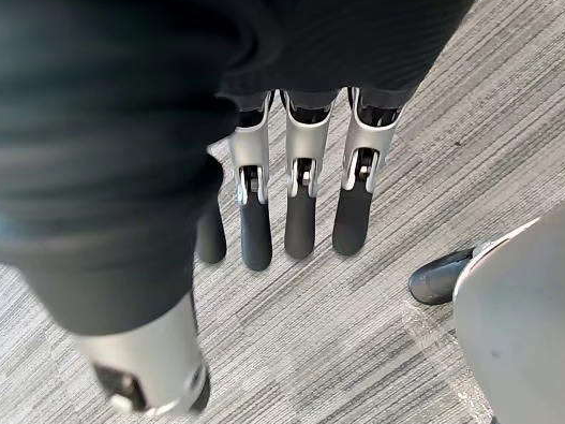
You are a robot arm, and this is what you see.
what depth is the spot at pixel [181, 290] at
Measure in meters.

0.066 m

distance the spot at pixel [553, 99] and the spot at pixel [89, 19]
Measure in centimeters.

67.7 cm

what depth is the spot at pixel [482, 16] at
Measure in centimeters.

55.8 cm

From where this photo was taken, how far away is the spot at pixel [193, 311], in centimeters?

7.2 cm

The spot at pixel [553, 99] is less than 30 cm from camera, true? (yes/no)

no

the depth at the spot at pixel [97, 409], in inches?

29.1 in

